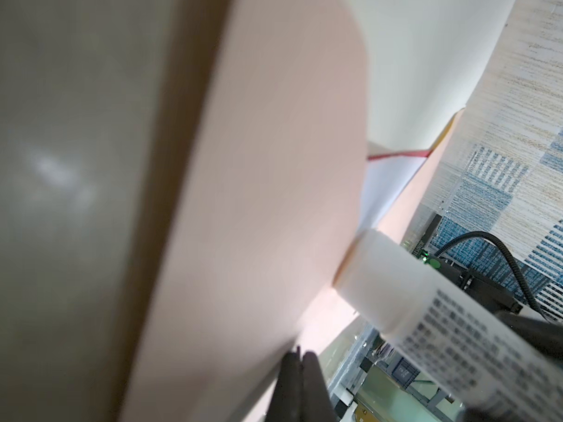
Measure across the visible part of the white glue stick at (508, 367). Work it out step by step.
Actual size ≈ 2.1 cm
Opposite edges: (476, 409), (527, 343)
Size in pixels = √((527 − 476)² + (409 − 343)²) = 83 px
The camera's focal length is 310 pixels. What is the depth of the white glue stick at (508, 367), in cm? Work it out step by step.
Distance = focal length × actual size ÷ size in pixels = 310 × 2.1 ÷ 83 = 7.8 cm
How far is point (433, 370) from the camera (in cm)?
8.5
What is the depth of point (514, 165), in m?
0.612
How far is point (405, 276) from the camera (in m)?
0.089
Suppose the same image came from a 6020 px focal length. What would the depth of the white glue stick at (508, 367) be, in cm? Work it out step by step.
Distance = focal length × actual size ÷ size in pixels = 6020 × 2.1 ÷ 83 = 152.3 cm
